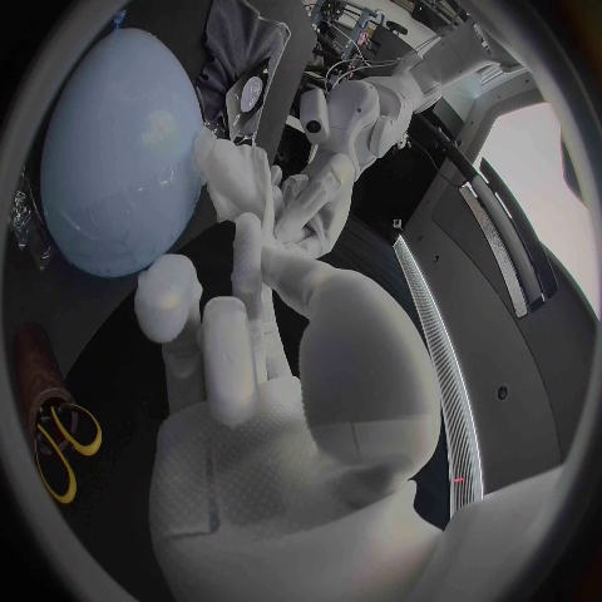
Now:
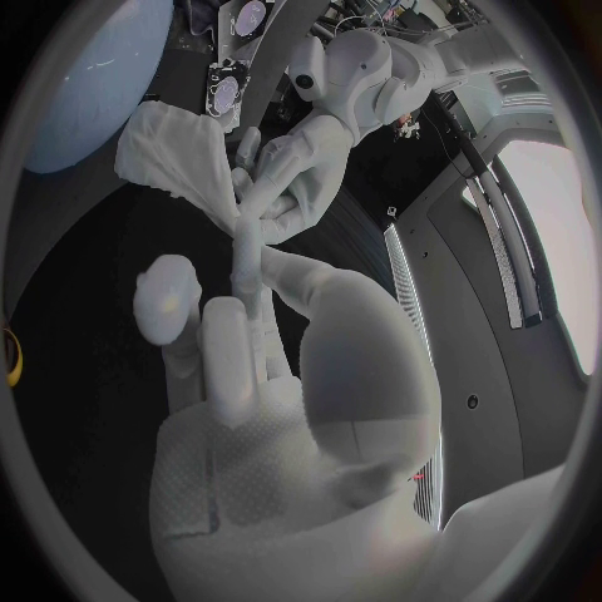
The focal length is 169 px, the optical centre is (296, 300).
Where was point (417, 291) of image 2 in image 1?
[433, 296]
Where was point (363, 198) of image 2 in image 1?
[368, 218]
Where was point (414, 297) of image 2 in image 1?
[432, 302]
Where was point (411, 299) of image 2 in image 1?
[429, 304]
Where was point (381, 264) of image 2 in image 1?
[396, 278]
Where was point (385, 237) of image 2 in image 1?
[395, 250]
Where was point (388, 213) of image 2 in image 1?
[394, 226]
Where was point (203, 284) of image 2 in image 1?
hidden
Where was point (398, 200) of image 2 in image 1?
[402, 212]
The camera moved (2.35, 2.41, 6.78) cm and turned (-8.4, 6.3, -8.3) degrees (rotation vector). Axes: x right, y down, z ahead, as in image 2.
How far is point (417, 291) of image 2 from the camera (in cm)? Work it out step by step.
In image 1: (433, 296)
Lens distortion: too large to triangulate
Estimated depth ≈ 145.8 cm
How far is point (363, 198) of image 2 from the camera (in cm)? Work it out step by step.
In image 1: (368, 218)
Lens distortion: too large to triangulate
Estimated depth ≈ 222.2 cm
